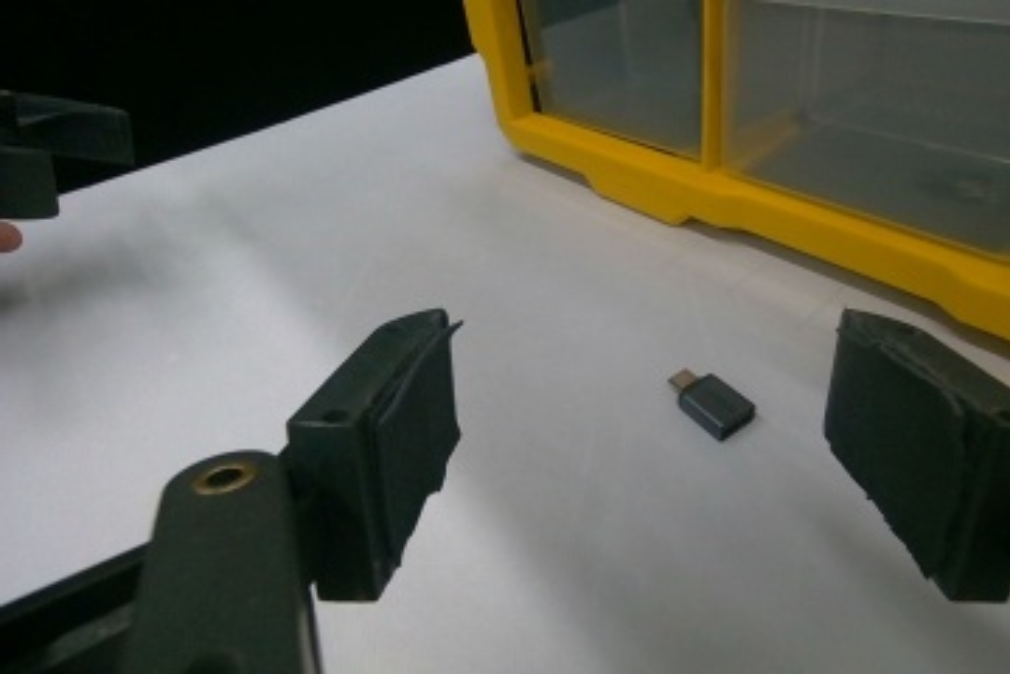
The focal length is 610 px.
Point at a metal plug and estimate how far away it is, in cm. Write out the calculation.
Pixel: (714, 405)
Edges: (693, 420), (723, 383)
Span in pixels = sqrt((723 - 693)^2 + (420 - 383)^2) = 48 px
True span: about 1.4 cm
Distance = focal length * true span / span in pixels = 610 * 1.4 / 48 = 17.8 cm
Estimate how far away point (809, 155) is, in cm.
21.1
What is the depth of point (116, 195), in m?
0.354
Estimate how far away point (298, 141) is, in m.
0.391
